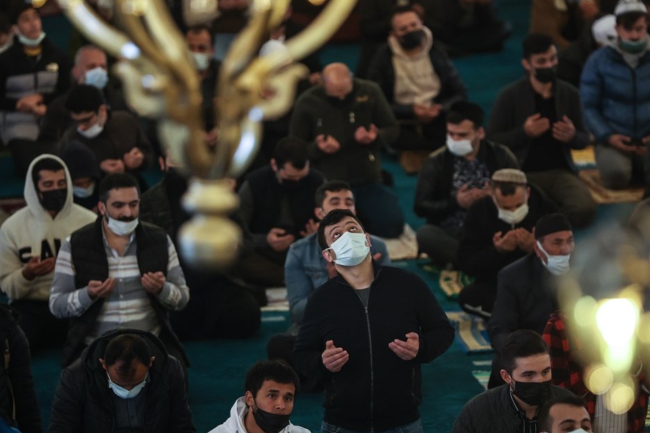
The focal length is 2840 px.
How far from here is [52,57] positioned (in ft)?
70.2

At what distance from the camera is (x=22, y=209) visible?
16002 millimetres

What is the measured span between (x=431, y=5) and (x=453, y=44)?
41.0 inches

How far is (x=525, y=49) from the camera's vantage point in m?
19.5

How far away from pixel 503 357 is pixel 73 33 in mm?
12551

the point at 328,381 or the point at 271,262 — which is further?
the point at 271,262

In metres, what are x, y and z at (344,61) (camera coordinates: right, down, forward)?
(0.18, -1.47, 27.01)

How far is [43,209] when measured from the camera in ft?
51.9

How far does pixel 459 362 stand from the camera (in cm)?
1610

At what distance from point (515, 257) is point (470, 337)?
0.57m

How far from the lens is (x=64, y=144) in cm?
1852

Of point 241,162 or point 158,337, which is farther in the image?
point 158,337

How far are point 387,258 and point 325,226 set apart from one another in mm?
2017

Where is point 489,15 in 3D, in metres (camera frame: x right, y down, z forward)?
(1.56, -1.91, 26.95)

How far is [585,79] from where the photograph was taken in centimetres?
2051

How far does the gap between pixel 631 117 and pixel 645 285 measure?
152 inches

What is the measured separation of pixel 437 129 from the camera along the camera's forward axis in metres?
22.0

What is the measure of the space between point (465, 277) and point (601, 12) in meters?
6.34

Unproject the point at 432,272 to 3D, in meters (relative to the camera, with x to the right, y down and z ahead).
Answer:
(0.70, 0.36, 18.53)

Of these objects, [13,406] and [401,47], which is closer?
[13,406]

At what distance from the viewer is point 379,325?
1202 centimetres

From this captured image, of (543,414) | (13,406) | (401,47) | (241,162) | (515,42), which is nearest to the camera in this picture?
(241,162)

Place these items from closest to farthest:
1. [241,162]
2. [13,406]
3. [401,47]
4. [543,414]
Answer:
1. [241,162]
2. [543,414]
3. [13,406]
4. [401,47]
